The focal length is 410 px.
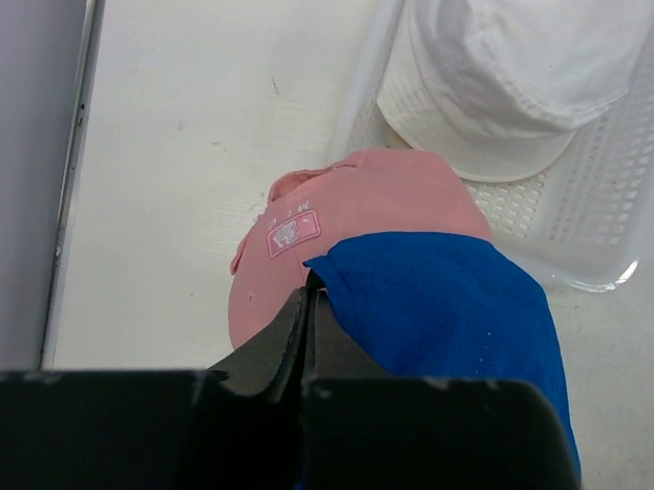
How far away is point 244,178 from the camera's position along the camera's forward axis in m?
0.432

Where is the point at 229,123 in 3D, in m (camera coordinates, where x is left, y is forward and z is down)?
(0.102, 0.434, -0.128)

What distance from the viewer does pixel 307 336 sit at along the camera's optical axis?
3.92 inches

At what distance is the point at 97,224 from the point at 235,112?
0.611 ft

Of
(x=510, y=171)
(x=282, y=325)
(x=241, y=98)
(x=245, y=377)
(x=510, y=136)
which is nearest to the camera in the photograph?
(x=245, y=377)

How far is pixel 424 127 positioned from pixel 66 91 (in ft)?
1.278

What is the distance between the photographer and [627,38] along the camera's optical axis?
0.945 feet

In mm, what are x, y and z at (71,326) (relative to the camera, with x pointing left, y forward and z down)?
(266, 426, 85)

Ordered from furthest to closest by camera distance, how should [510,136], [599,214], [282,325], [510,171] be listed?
[510,171] → [599,214] → [510,136] → [282,325]

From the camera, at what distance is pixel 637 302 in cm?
42.9

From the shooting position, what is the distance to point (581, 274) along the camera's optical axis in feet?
1.094

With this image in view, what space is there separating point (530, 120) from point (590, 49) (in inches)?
2.39

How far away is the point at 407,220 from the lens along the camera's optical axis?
198 mm

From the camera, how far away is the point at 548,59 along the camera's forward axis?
0.951ft

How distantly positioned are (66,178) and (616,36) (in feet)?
1.745

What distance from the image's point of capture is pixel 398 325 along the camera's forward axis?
0.444 ft

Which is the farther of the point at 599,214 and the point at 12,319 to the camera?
the point at 12,319

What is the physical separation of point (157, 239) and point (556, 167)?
42.2 centimetres

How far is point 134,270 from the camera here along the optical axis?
42.8 cm

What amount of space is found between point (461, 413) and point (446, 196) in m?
0.198

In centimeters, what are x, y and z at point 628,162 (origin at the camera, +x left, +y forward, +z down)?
(-26.3, 35.7, -7.2)

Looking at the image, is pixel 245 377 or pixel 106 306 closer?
pixel 245 377

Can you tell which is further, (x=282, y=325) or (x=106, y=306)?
(x=106, y=306)
